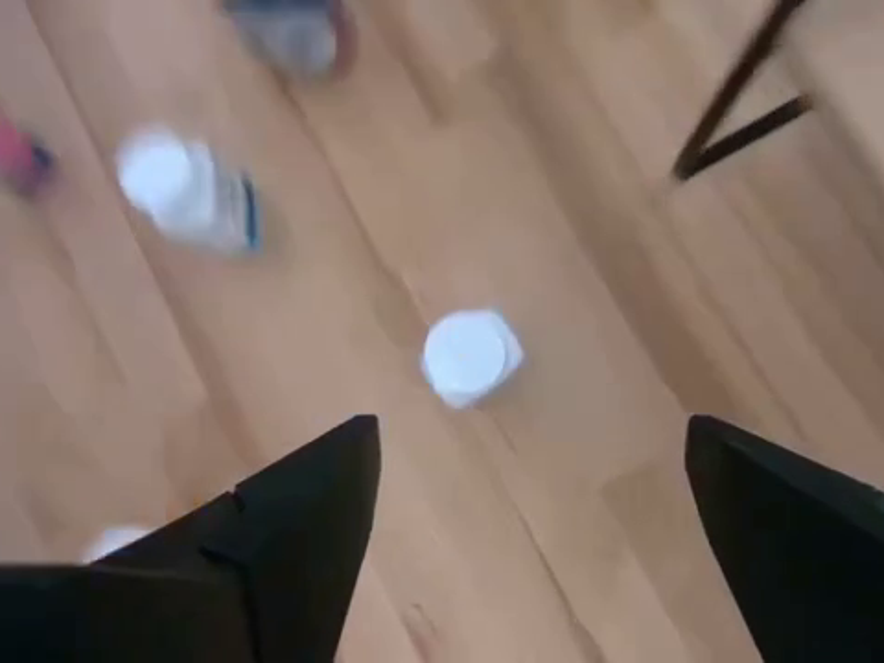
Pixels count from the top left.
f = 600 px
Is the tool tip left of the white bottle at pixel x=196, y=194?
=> no
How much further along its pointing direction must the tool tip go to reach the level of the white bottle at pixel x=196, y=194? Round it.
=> ~9 in
